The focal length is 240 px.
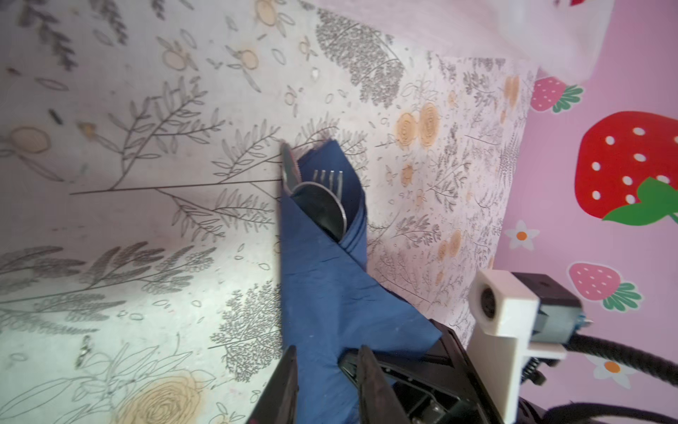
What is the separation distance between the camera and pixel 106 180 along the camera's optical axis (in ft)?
0.309

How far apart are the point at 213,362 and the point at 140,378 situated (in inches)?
1.35

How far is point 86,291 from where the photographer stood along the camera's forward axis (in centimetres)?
9.6

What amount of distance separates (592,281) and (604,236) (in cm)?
8.1

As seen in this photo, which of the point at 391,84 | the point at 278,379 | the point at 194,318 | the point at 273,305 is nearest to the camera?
the point at 278,379

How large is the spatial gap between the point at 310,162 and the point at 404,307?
11.1cm

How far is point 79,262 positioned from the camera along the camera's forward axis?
0.307 feet

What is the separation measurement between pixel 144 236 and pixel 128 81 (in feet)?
0.193

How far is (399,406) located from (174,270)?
111 millimetres

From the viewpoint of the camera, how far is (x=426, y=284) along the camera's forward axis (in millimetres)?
311

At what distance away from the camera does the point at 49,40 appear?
7.9 centimetres

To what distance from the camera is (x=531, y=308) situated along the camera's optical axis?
0.134 m

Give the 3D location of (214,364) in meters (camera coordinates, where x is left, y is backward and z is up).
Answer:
(0.067, -0.139, -0.078)

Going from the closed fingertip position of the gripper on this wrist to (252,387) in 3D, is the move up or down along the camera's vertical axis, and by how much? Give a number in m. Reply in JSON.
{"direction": "down", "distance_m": 0.052}

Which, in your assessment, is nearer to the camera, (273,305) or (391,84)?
(273,305)

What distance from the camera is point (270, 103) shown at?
131mm

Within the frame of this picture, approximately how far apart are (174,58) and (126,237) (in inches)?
2.92

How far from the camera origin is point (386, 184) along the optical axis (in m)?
0.213

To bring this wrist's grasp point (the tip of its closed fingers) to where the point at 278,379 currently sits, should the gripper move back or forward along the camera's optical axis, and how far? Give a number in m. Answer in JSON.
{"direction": "back", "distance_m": 0.019}

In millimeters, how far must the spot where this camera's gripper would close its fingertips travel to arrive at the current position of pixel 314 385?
98

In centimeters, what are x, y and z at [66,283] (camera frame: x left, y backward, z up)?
(10.3, -9.2, -2.2)

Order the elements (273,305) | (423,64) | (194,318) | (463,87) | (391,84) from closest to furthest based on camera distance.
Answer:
(194,318) → (273,305) → (391,84) → (423,64) → (463,87)

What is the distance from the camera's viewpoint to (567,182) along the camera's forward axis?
18.63 inches

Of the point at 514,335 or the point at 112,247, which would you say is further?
the point at 514,335

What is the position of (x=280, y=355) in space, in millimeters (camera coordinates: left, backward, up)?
(35, -170, -89)

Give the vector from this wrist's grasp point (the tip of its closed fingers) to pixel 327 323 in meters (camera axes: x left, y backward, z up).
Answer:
(0.001, -0.067, -0.013)

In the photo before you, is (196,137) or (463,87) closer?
(196,137)
